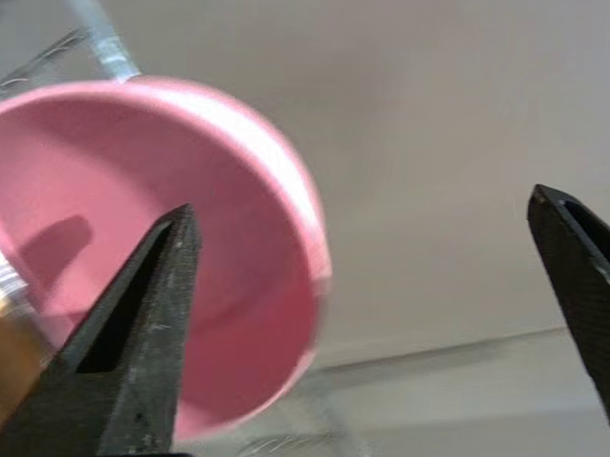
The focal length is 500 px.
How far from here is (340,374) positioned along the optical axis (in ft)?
1.37

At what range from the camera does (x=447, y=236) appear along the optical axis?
0.31 meters

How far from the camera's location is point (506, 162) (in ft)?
0.89

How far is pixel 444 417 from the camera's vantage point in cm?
40.3

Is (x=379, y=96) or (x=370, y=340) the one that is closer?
(x=379, y=96)

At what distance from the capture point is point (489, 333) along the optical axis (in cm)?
34.1

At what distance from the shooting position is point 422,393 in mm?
396

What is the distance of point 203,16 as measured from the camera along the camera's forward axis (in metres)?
0.28

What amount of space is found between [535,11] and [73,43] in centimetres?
27.4

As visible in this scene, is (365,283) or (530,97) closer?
(530,97)

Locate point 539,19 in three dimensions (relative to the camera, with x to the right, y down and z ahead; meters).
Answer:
(0.110, -0.099, 0.228)

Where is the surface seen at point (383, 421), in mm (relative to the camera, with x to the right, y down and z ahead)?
(69, 171, 432)

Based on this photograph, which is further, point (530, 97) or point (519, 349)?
point (519, 349)

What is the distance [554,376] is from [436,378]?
86 mm

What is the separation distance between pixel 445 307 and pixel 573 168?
0.421 ft

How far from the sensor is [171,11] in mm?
289

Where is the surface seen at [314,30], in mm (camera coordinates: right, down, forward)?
(5, -107, 268)

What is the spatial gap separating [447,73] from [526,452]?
316mm

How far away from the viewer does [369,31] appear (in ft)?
0.85

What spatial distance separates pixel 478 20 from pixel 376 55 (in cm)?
5.4
